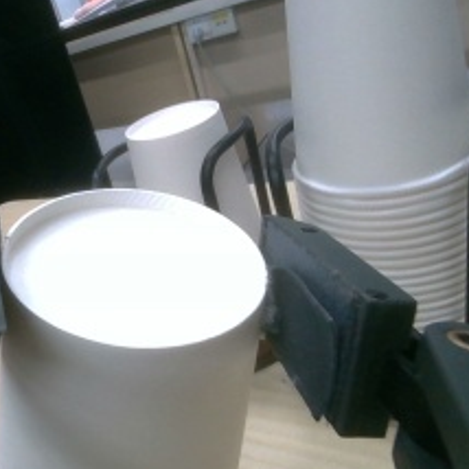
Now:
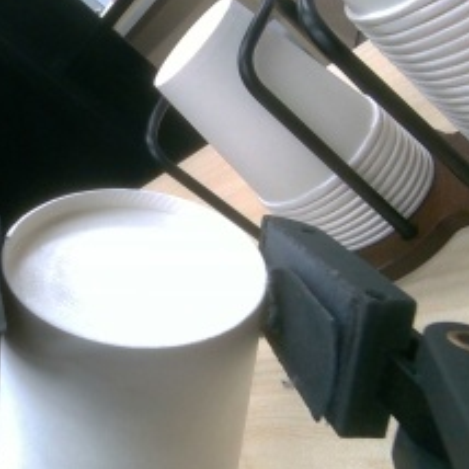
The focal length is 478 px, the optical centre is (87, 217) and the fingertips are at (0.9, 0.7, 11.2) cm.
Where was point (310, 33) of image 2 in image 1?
[267, 171]
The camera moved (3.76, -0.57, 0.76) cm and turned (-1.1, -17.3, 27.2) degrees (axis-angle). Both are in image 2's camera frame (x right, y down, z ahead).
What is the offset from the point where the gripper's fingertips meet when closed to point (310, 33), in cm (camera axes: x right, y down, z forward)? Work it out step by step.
In image 1: (267, 171)
Lens distortion: small
Corrected for the turn = (267, 171) rotated by (1.1, 17.3, -27.2) degrees = (400, 25)
Shift in x = 400 − 310 = 90 px
Pixels from centre = 400 − 87 = 313 px
Depth = (focal length × move right − pixels from centre × move ahead) / shift = (478 × 3.76 − 313 × 0.76) / 90 = (1797.28 − 237.88) / 90 = 1559.4 / 90 = 17.3 cm
Right of the camera = (x − centre x) × depth / focal length = (310 − 87) × 17.3 / 478 = 8.1 cm
Down from the camera = (y − centre y) × depth / focal length = (33 − 217) × 17.3 / 478 = -6.7 cm
Offset = (right, down, depth) − fingertips = (8.1, -6.7, 17.3) − (0.9, 0.7, 11.2) = (7.2, -7.4, 6.1) cm
Between the fingers? no
